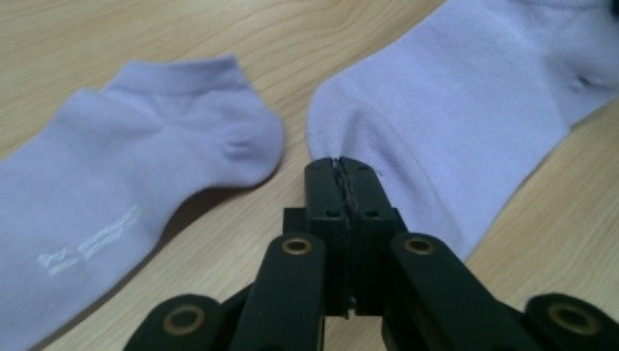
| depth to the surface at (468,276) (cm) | 6 |
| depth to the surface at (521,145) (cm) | 18 |
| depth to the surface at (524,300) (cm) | 16 |
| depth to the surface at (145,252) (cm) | 15 |
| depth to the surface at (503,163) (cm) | 18 |
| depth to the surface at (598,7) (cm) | 16 |
